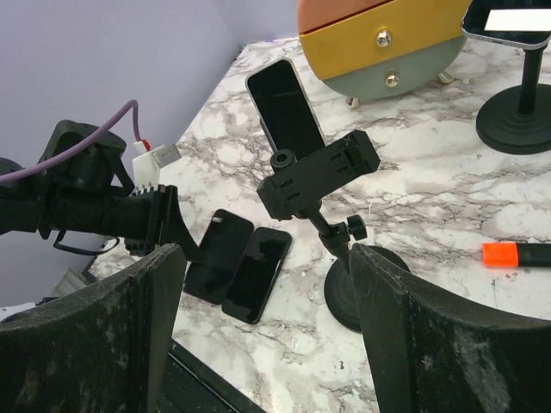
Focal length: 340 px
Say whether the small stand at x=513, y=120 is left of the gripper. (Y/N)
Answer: N
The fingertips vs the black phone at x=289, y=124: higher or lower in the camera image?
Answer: The fingertips are lower in the camera image.
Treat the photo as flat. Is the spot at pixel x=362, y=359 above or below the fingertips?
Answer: The spot at pixel x=362, y=359 appears below the fingertips in the photo.
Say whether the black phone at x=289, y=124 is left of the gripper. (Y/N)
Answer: N
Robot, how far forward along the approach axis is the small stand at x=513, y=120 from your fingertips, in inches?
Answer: 11.3 in.
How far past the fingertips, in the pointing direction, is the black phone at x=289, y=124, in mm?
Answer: Looks like 331 mm.
